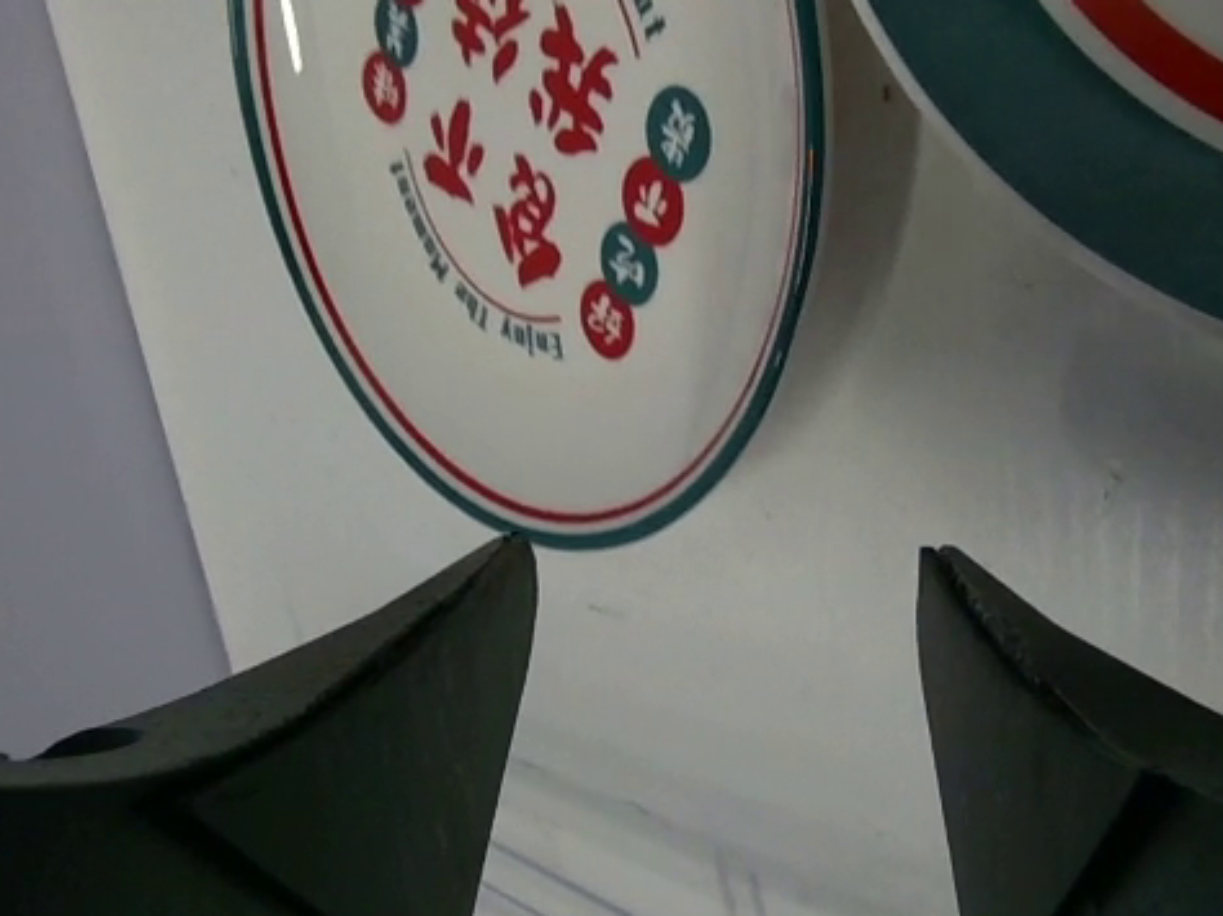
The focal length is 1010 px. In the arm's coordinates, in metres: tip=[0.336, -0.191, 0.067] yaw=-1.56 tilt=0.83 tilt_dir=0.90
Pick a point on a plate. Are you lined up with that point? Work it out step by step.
Plate: pixel (527, 45)
Where the gripper would land if lowered vertically: (928, 454)
Offset right in the image ≈ -0.107 m
Offset up in the image ≈ 0.069 m
Image right, in the arm's axes = (cos(yaw), sin(yaw)) = (cos(-1.56), sin(-1.56)) = (0.011, -1.000)
Image up, in the arm's axes = (-sin(yaw), cos(yaw)) = (1.000, 0.011)
Move = offset right × image right + offset up × image up = -0.107 × (0.011, -1.000) + 0.069 × (1.000, 0.011) = (0.068, 0.108) m
Target = tip + move = (0.336, -0.191) + (0.068, 0.108) = (0.404, -0.083) m
Distance to move = √(0.068² + 0.108²) = 0.128 m
Lined up (within 0.02 m)? 0.128 ≥ 0.02, so no
